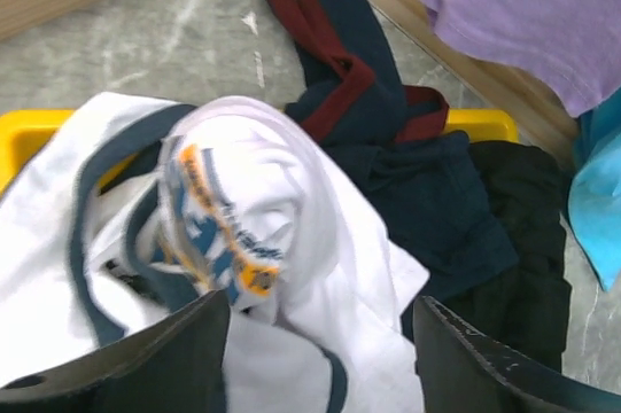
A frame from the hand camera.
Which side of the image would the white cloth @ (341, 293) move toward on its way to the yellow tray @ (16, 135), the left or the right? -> left
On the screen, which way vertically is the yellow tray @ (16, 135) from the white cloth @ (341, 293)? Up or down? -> up
